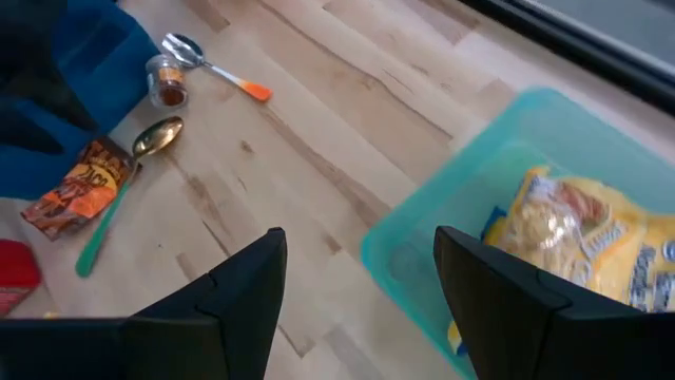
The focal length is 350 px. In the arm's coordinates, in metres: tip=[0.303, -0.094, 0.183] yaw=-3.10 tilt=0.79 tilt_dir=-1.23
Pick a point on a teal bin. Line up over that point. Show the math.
Teal bin: pixel (476, 201)
Spot straight below the gripper: (414, 296)
Offset right in the picture ≈ 0.057 m
Offset up in the picture ≈ 0.076 m
Picture right, in the arm's axes = (cos(yaw), sin(yaw)) = (cos(-3.10), sin(-3.10)) = (-0.999, -0.042)
Picture up, in the arm's axes = (-sin(yaw), cos(yaw)) = (0.042, -0.999)
Move = offset right × picture right + offset up × picture up = 0.057 × (-0.999, -0.042) + 0.076 × (0.042, -0.999) = (-0.054, -0.078) m
New position = tip + move = (0.303, -0.094) + (-0.054, -0.078) = (0.249, -0.172) m
Distance to move = √((-0.054)² + (-0.078)²) = 0.095 m
Lined up to begin with (within 0.02 m)? 0.095 ≥ 0.02, so no
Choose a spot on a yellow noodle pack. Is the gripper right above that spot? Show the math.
Yellow noodle pack: pixel (591, 253)
Spot straight below the gripper: (414, 296)
Offset right in the picture ≈ 0.108 m
Offset up in the picture ≈ 0.016 m
Picture right, in the arm's axes = (cos(yaw), sin(yaw)) = (cos(-3.10), sin(-3.10)) = (-0.999, -0.042)
Picture up, in the arm's axes = (-sin(yaw), cos(yaw)) = (0.042, -0.999)
Move = offset right × picture right + offset up × picture up = 0.108 × (-0.999, -0.042) + 0.016 × (0.042, -0.999) = (-0.107, -0.021) m
New position = tip + move = (0.303, -0.094) + (-0.107, -0.021) = (0.196, -0.115) m
Distance to move = √((-0.107)² + (-0.021)²) = 0.109 m
Lined up (within 0.02 m)? 0.109 ≥ 0.02, so no
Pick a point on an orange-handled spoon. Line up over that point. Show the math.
Orange-handled spoon: pixel (216, 72)
Spot straight below the gripper: (414, 296)
Offset right in the picture ≈ -0.211 m
Offset up in the picture ≈ 0.262 m
Picture right, in the arm's axes = (cos(yaw), sin(yaw)) = (cos(-3.10), sin(-3.10)) = (-0.999, -0.042)
Picture up, in the arm's axes = (-sin(yaw), cos(yaw)) = (0.042, -0.999)
Move = offset right × picture right + offset up × picture up = -0.211 × (-0.999, -0.042) + 0.262 × (0.042, -0.999) = (0.222, -0.253) m
New position = tip + move = (0.303, -0.094) + (0.222, -0.253) = (0.525, -0.347) m
Distance to move = √(0.222² + (-0.253)²) = 0.337 m
Lined up to begin with (within 0.02 m)? 0.337 ≥ 0.02, so no
